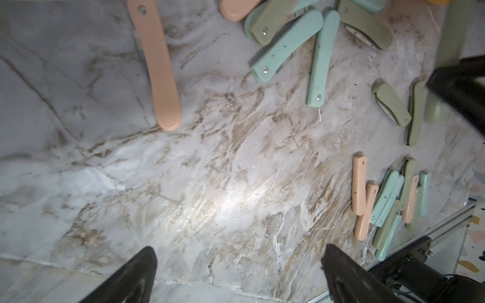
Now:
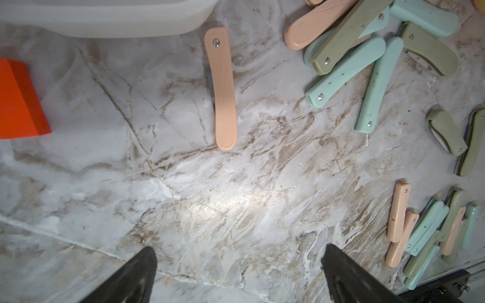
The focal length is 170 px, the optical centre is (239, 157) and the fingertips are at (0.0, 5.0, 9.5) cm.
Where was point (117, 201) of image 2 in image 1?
[44, 198]
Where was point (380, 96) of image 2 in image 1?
[325, 69]
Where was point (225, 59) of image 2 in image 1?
[156, 29]
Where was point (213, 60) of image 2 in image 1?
[141, 29]
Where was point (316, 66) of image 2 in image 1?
[255, 37]
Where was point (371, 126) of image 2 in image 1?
[321, 100]
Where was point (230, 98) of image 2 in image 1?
[166, 72]
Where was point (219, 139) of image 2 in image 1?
[160, 117]
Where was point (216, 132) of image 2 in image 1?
[156, 111]
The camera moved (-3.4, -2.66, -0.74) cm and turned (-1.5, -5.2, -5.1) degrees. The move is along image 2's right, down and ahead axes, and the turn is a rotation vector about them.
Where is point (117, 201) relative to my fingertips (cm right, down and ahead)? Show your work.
Match in image 1: (44, 198)
Lens distortion: small
With the camera's turn undone = (44, 198) rotated by (1.5, 5.2, 5.1) degrees = (75, 175)
Shift in x = 75 − 117 = -42 px
Pixels from centre = 75 − 239 = -164 px
Depth = (focal length × move right − pixels from centre × move ahead) / shift = (170 × (-3.4) − (-164) × (-0.74)) / (-42) = (-578 − 121.36) / (-42) = -699.36 / (-42) = 16.7 cm
Right of the camera ≈ -12.0 cm
Down from the camera ≈ 4.0 cm
Offset = (right, down, depth) − fingertips = (-12.0, 4.0, 16.7) − (0.0, 5.0, 9.5) = (-12.0, -1.0, 7.2) cm
Is that point where the fingertips would close? no
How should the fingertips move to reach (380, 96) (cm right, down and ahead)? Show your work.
Match in image 1: (325, 69)
Lens distortion: small
With the camera's turn undone = (325, 69) rotated by (1.5, 5.2, 5.1) degrees = (355, 68)
Shift in y = 68 − 96 = -28 px
Pixels from centre = 68 − 157 = -89 px
Depth = (focal length × move down − pixels from centre × move ahead) / shift = (170 × (-2.66) − (-89) × (-0.74)) / (-28) = (-452.2 − 65.86) / (-28) = -518.06 / (-28) = 18.5 cm
Right of the camera ≈ 15.3 cm
Down from the camera ≈ -6.2 cm
Offset = (right, down, depth) − fingertips = (15.3, -6.2, 18.5) − (0.0, 5.0, 9.5) = (15.3, -11.2, 9.0) cm
Is that point where the fingertips would close? no
